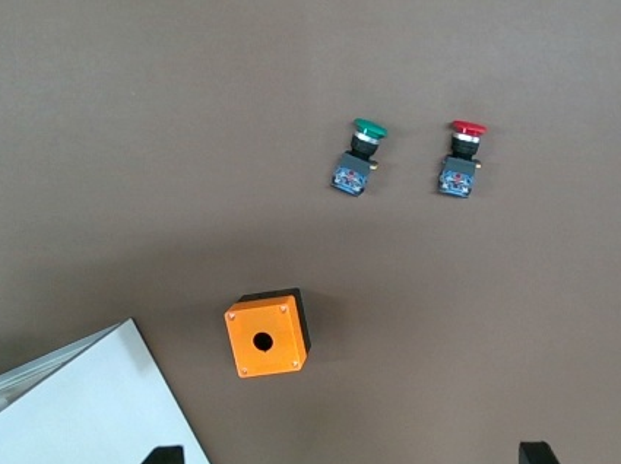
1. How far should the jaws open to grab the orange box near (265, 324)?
I'd say 3.3 in.
